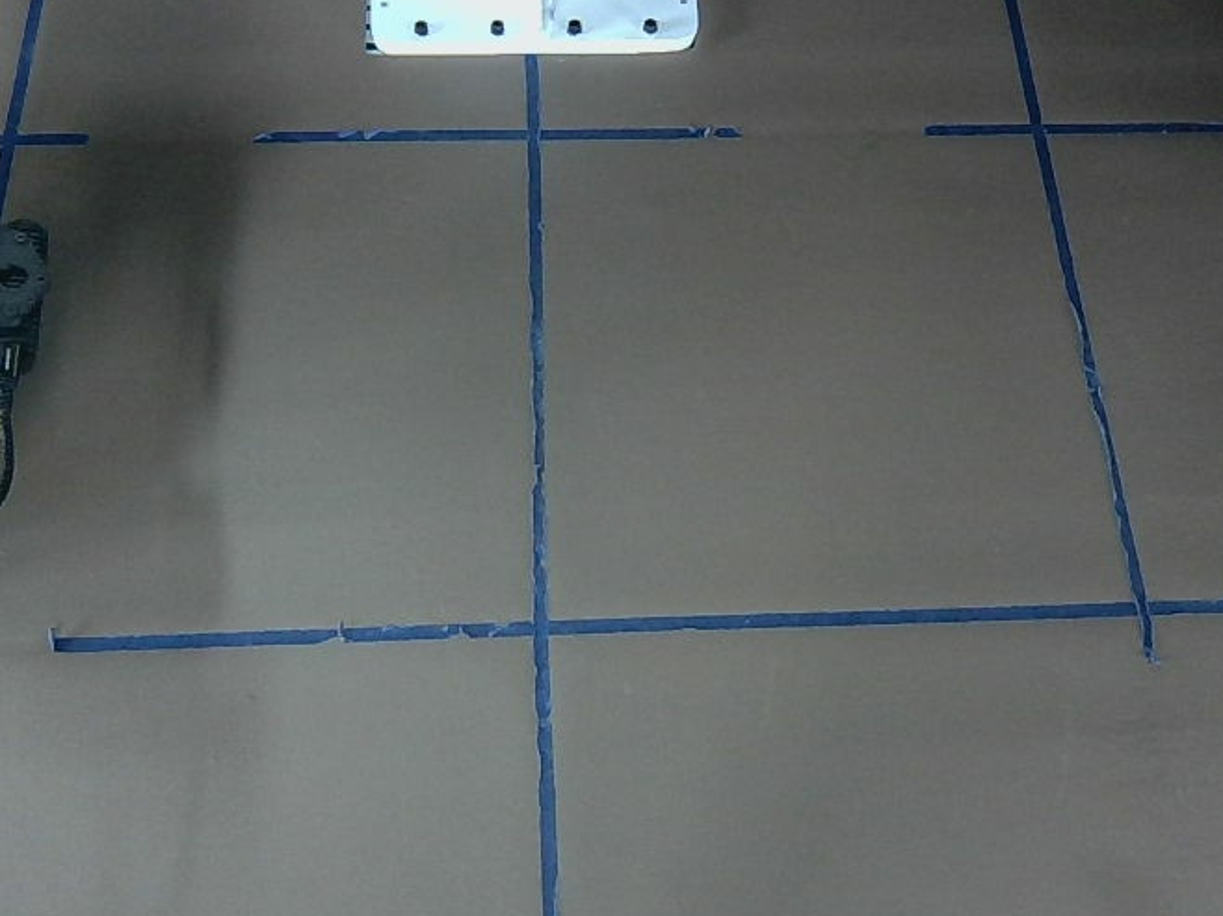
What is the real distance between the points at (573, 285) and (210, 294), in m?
0.260
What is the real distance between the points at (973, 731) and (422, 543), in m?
0.376
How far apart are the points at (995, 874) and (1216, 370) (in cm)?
40.7
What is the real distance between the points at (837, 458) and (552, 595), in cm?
22.1
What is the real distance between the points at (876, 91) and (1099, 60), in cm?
19.5
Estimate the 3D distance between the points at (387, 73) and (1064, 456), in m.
0.592
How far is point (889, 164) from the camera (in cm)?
99.9
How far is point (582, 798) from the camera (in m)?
0.787
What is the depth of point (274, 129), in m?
0.982
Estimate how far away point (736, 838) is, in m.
0.785
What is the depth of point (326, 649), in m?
0.817
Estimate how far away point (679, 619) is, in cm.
84.2
